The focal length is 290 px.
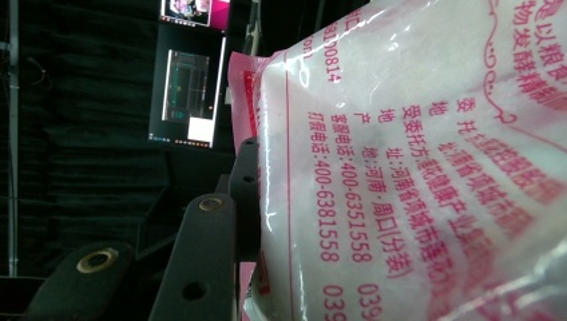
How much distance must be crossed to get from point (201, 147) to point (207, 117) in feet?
0.735

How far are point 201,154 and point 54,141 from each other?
1.302 meters

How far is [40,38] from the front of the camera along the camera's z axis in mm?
2183

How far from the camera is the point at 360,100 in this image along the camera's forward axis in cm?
11.3

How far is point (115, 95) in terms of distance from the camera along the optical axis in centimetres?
232.2

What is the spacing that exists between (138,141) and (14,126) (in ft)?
3.043

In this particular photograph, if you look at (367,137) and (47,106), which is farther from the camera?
(47,106)

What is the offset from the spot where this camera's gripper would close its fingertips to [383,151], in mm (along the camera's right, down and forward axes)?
(25, -9, -11)

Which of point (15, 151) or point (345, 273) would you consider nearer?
point (345, 273)

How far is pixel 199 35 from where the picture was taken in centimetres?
191.7

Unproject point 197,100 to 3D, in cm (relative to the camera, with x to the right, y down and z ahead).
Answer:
(-57.6, -40.0, 196.4)

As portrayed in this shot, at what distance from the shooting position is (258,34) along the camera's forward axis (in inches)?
52.95

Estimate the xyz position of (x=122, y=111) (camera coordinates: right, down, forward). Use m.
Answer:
(-1.302, -0.393, 2.347)

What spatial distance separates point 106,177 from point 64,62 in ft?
3.117

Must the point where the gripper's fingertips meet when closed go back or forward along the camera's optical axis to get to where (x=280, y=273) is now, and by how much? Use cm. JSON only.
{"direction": "back", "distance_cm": 3.8}

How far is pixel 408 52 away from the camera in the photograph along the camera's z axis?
11.0 cm

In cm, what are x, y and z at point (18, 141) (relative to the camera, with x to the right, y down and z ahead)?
(-210.6, -15.0, 229.0)

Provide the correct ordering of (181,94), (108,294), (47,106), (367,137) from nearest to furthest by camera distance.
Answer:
(108,294) → (367,137) → (181,94) → (47,106)

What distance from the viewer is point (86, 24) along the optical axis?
2.203 m

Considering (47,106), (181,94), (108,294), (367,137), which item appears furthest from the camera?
(47,106)

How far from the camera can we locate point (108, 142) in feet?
7.786

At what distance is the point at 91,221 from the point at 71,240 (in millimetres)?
245

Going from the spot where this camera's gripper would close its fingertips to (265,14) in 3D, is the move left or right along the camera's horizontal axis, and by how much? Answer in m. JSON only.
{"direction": "left", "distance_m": 0.083}

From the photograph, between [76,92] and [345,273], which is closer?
[345,273]

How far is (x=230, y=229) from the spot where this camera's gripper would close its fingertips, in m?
0.050

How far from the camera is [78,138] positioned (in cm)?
234.2

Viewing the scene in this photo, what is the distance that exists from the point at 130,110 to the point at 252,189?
102.59 inches
